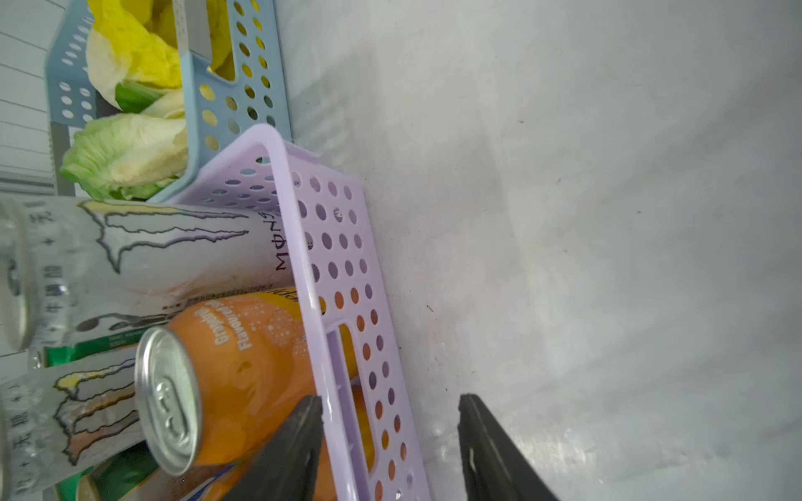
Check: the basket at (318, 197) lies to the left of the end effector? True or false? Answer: True
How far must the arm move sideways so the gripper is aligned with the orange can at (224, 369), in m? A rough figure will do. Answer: 0.06 meters left
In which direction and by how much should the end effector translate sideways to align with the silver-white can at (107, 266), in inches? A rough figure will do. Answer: 4 inches left
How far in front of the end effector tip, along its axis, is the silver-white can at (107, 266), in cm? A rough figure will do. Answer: Approx. 3 centimeters
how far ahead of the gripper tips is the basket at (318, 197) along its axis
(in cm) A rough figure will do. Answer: Approx. 7 centimeters
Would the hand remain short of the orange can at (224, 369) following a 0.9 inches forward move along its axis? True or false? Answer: False
